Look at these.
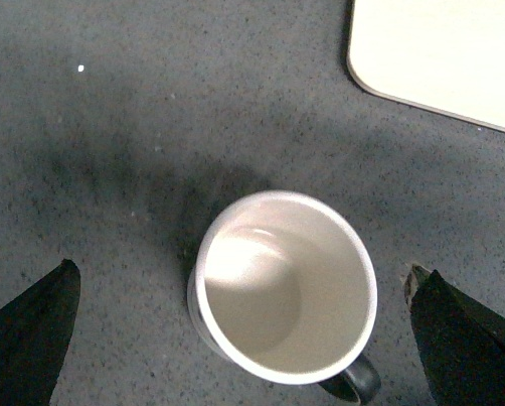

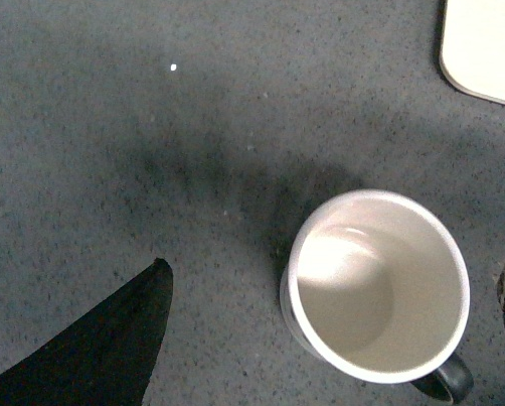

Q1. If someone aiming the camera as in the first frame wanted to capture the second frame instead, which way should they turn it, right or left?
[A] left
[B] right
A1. A

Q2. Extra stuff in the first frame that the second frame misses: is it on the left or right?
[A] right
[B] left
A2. A

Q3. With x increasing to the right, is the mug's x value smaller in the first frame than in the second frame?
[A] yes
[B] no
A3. A

